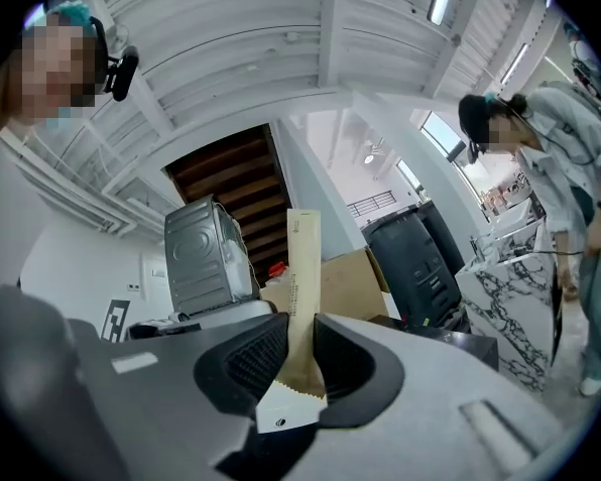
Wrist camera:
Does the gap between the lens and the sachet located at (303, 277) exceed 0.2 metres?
No.
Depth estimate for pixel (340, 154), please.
5.59 metres.
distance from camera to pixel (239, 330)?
0.08 metres.
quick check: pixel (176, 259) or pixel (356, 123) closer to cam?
Pixel (176, 259).
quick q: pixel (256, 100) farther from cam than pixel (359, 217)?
No.
